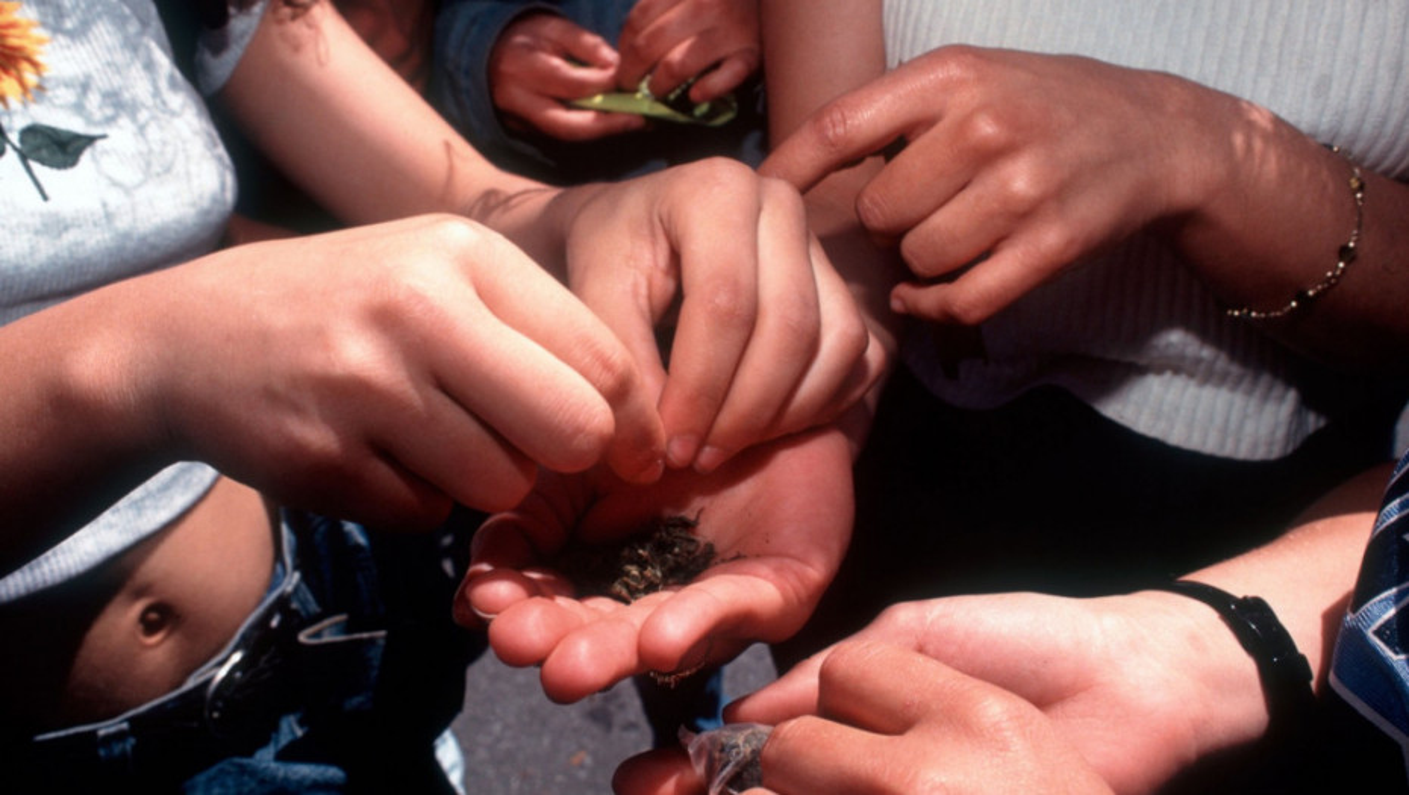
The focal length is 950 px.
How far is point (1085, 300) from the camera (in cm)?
33.1
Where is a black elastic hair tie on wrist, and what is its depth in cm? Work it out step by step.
Position in the image: (1262, 651)
Edge pixels: (1190, 580), (1311, 715)
Apparent span = √((1311 - 1190)² + (715 - 580)²) = 181 px
Real span ≈ 5.0 cm
Depth = focal length × real span / apparent span = 950 × 5.0 / 181 = 26.2 cm
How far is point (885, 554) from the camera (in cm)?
40.0
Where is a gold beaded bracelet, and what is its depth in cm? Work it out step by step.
Position in the image: (1332, 273)
Edge pixels: (1274, 318), (1364, 179)
Apparent span = √((1364 - 1274)² + (318 - 179)²) = 166 px
Real span ≈ 5.1 cm
Depth = focal length × real span / apparent span = 950 × 5.1 / 166 = 29.2 cm
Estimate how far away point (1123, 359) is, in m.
0.335
